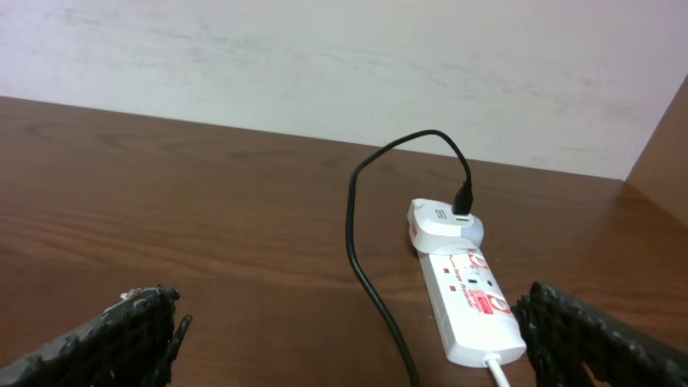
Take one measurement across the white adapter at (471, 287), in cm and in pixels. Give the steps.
True span ≈ 6.2 cm
Edges: (432, 302), (494, 279)
Span in pixels = √((494 − 432)² + (302 − 279)²) = 66 px
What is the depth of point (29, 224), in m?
0.343
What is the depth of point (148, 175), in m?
0.443
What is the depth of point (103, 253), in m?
0.321
